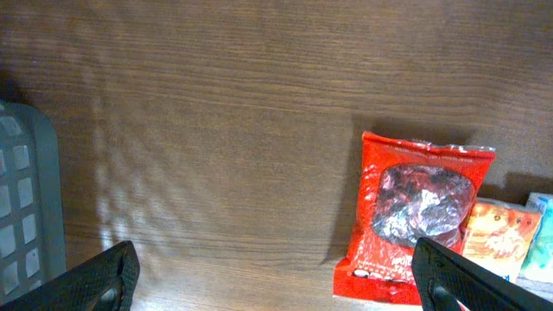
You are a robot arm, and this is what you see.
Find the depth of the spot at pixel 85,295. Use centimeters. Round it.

7 centimeters

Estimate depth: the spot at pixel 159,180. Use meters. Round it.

0.30 meters

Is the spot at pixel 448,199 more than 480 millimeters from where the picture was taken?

no

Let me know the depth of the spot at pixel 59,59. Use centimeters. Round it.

29 centimeters

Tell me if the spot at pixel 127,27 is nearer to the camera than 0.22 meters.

no

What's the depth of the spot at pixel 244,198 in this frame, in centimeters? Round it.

30 centimeters

